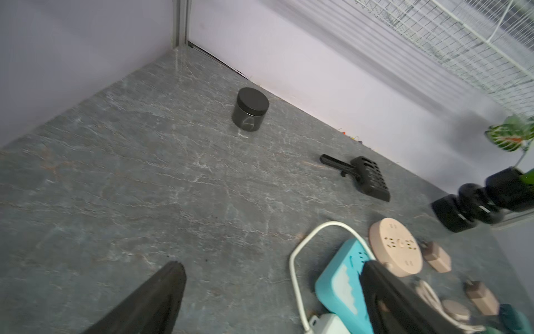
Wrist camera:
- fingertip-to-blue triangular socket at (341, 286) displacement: right: 97 mm, down: 162 mm, forward: 93 mm
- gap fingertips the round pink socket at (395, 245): 372 mm
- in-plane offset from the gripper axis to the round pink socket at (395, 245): right: 244 mm, down: 205 mm
